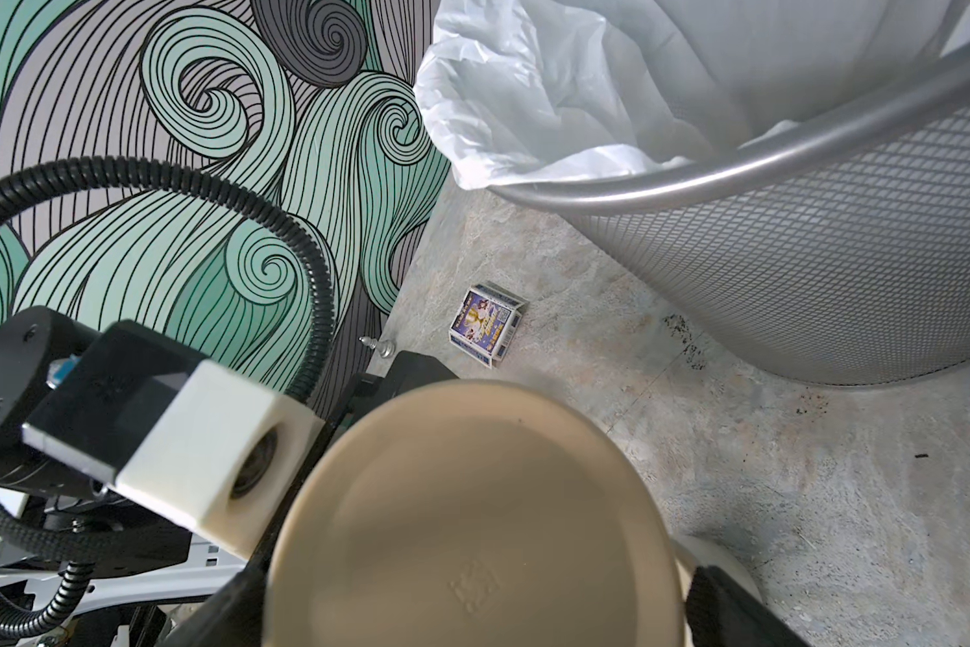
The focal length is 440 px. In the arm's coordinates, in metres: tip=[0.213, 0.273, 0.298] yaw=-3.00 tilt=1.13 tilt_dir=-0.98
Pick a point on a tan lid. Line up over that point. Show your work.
Tan lid: pixel (475, 595)
Where the gripper would land: (474, 593)
Error right in the image ≈ 0.006 m
Error up in the image ≈ 0.000 m
Image right, in the arm's axes = (cos(yaw), sin(yaw)) = (cos(-3.00), sin(-3.00)) = (-0.990, -0.141)
Image up, in the arm's axes = (-sin(yaw), cos(yaw)) = (0.141, -0.990)
Move = error right × image right + error up × image up = 0.006 × (-0.990, -0.141) + 0.000 × (0.141, -0.990) = (-0.006, -0.001) m
Goal = tip + move = (0.213, 0.273) + (-0.006, -0.001) = (0.207, 0.272) m
Distance to move = √((-0.006)² + (-0.001)²) = 0.006 m
Lined up already (within 0.02 m)? 0.006 < 0.02, so yes
